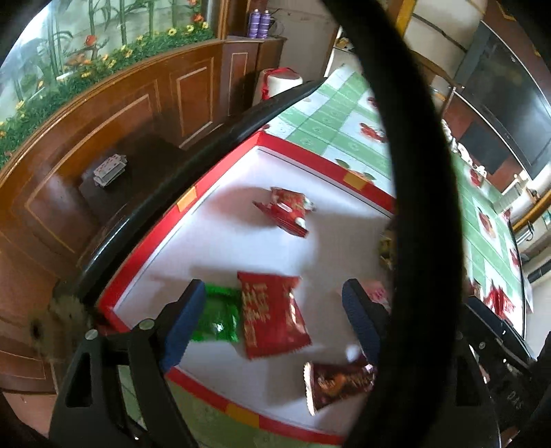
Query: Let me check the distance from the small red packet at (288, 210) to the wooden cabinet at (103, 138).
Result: 82.8 cm.
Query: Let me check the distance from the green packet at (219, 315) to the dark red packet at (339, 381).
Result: 10.8 cm.
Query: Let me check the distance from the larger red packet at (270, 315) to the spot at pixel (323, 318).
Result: 5.2 cm.
